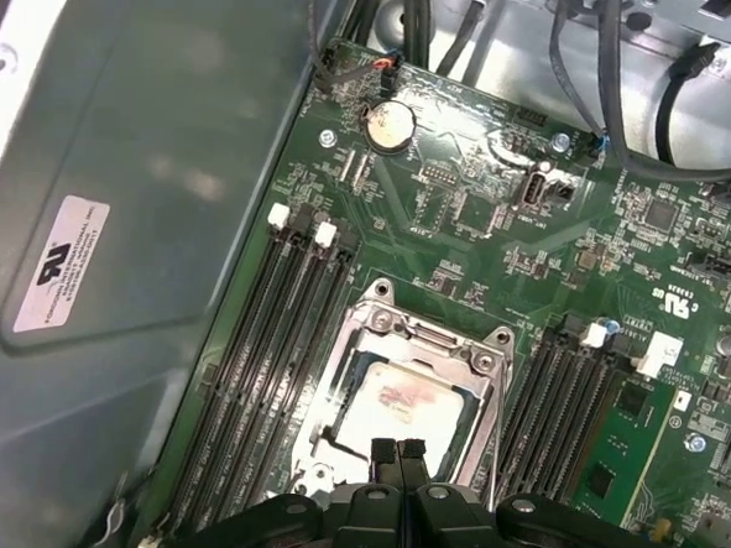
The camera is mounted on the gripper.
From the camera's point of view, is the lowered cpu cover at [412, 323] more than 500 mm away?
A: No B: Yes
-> A: No
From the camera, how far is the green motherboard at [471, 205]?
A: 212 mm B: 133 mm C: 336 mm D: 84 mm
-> A: 212 mm
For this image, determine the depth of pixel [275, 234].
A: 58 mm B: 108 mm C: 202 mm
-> C: 202 mm
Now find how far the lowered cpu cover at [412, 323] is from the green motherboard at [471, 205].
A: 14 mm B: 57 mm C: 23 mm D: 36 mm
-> B: 57 mm
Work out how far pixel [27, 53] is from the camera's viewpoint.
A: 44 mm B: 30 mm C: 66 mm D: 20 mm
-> C: 66 mm
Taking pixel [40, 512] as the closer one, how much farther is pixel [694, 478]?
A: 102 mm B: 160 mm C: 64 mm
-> C: 64 mm
